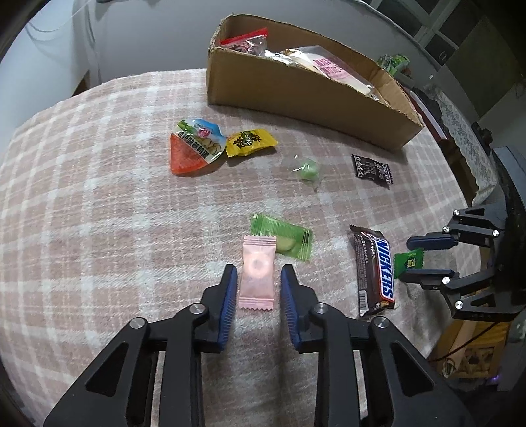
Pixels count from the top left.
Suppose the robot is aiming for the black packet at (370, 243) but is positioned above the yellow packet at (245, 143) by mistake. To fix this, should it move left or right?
right
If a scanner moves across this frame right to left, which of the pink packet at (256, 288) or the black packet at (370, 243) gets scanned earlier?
the black packet
